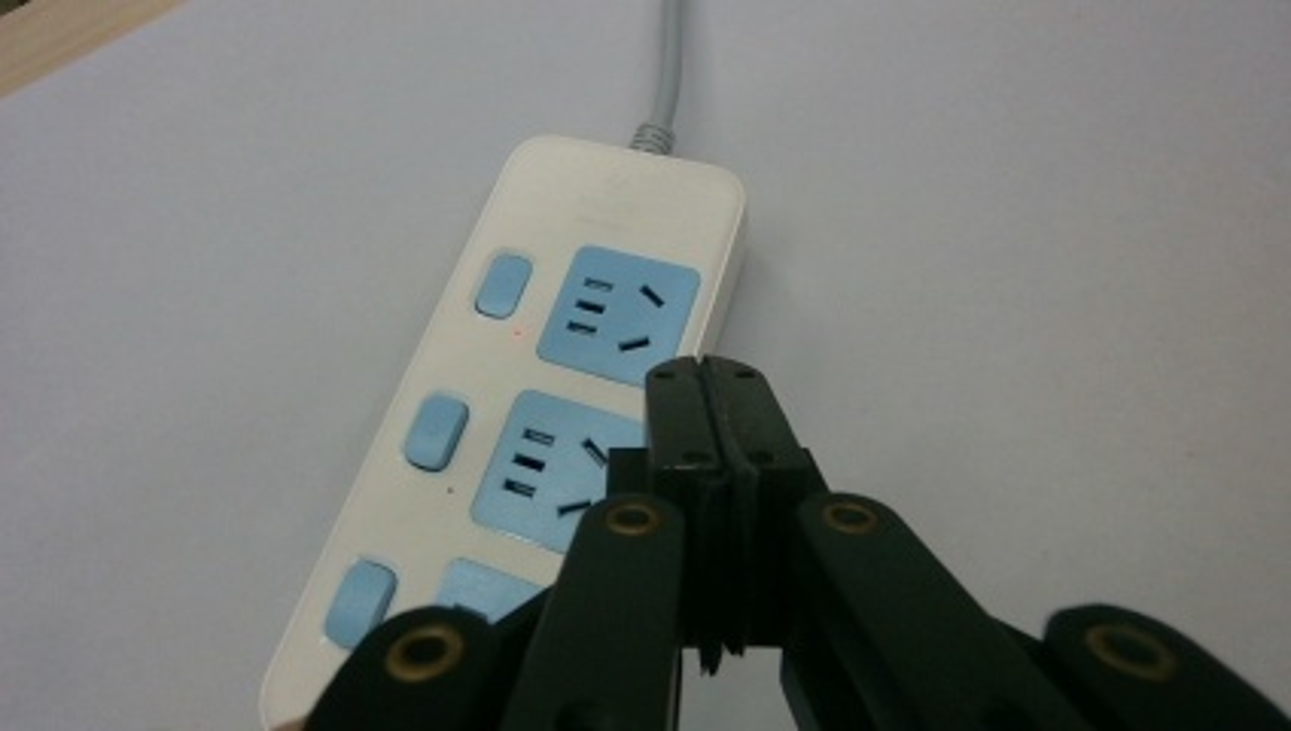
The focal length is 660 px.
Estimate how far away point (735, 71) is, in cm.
23.1
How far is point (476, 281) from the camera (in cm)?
17.7
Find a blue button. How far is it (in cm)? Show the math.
Position in the image: (433, 427)
Opposite edges: (419, 468), (449, 398)
Span in the image = √((449 − 419)² + (468 − 398)²) = 76 px
Physical span ≈ 1.8 cm
Distance from the camera = focal length × physical span ÷ span in the image = 660 × 1.8 ÷ 76 = 15.6 cm
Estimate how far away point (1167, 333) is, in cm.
18.0
